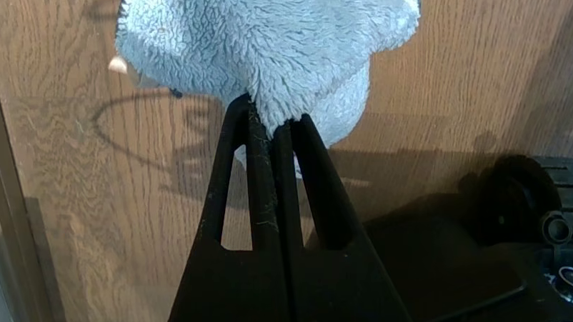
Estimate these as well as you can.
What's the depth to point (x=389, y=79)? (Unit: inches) roughly 20.0 in
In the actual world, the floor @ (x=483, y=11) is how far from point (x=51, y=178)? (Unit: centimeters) roughly 51.2 cm
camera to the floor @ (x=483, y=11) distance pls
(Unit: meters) roughly 0.475 m
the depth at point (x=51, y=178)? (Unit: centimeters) roughly 54.2 cm
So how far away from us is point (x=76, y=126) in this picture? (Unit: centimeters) roughly 50.4 cm
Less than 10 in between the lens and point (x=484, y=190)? no
